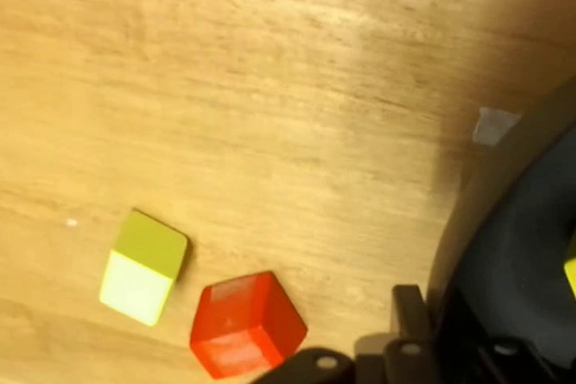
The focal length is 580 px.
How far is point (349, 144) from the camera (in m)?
0.22
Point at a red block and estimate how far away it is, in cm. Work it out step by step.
Pixel: (246, 326)
Edge pixels: (190, 339), (297, 312)
Span in the image = √((297 - 190)² + (339 - 312)²) = 110 px
Actual span ≈ 5.0 cm
Depth = focal length · actual span / span in the image = 580 · 5.0 / 110 = 26.4 cm
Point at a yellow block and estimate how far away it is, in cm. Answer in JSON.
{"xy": [144, 267], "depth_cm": 24.1}
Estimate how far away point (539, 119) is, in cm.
13.4
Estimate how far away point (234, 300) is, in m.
0.26
